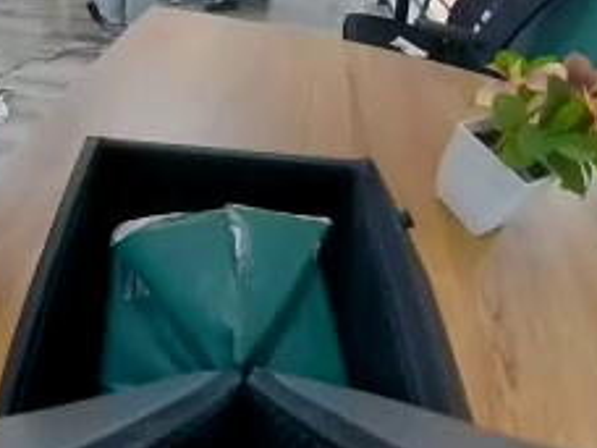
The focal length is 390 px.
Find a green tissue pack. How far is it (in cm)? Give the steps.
Position in the image: (218, 284)
Endpoints: (109, 298), (326, 293)
Apparent size = √((326 − 109)² + (298 − 293)²) = 217 px
Actual size ≈ 7.6 cm
Distance from the camera = focal length × actual size ÷ apparent size = 390 × 7.6 ÷ 217 = 13.7 cm
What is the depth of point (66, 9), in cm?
241.6
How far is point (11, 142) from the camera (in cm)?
140.6
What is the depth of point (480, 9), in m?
1.33
